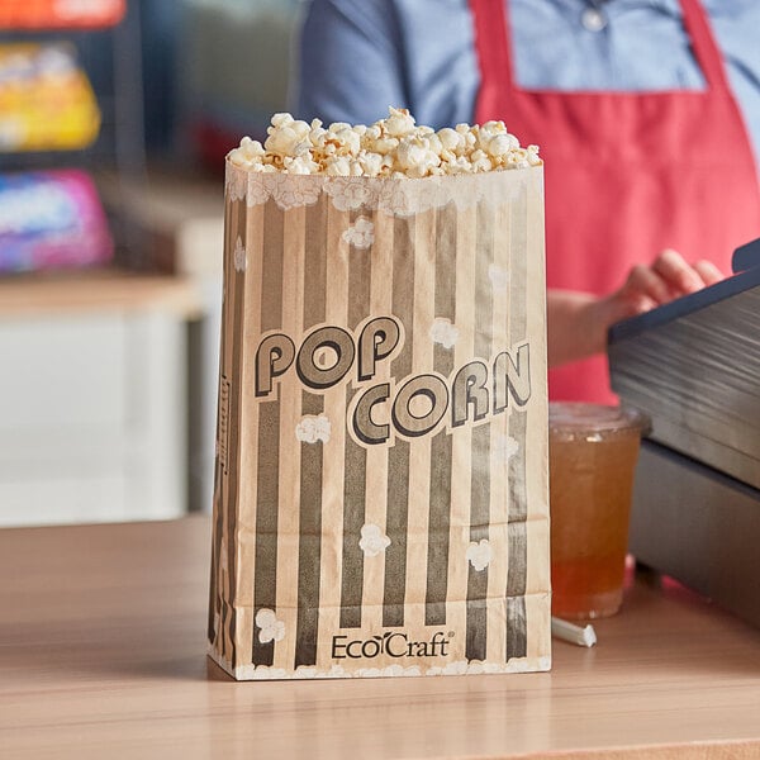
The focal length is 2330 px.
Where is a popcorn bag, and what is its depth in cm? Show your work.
Position in the image: (383, 424)
Edge pixels: (375, 675), (386, 177)
Size in the image = sqrt((386 - 375)**2 + (675 - 177)**2) = 498 px
Physical size ~ 22.6 cm
Distance = focal length * physical size / size in the image = 2330 * 22.6 / 498 = 105.7 cm
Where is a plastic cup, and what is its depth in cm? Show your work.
Position in the image: (592, 503)
Edge pixels: (584, 617), (597, 404)
Size in the image = sqrt((597 - 584)**2 + (617 - 404)**2) = 213 px
Physical size ~ 10.7 cm
Distance = focal length * physical size / size in the image = 2330 * 10.7 / 213 = 117.0 cm
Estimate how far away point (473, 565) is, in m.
1.070
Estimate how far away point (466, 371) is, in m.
1.057
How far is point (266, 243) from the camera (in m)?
1.044
